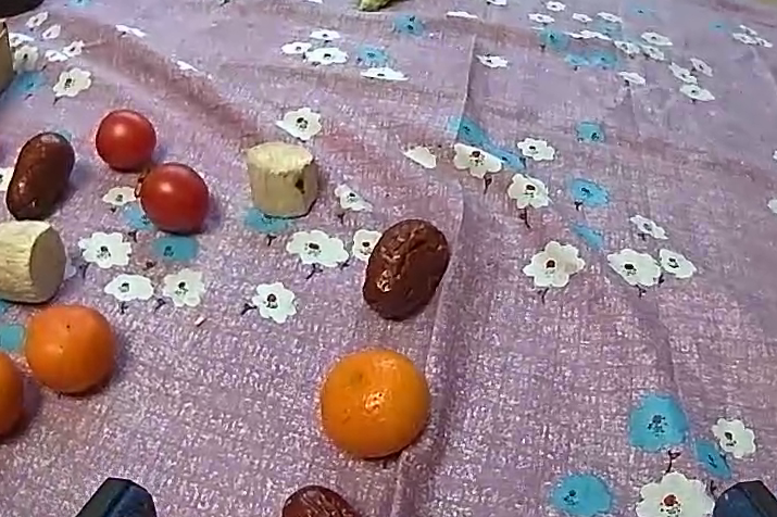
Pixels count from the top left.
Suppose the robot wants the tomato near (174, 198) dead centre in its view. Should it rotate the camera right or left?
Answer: left
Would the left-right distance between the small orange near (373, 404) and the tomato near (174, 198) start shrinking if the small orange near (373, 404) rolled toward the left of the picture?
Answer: yes
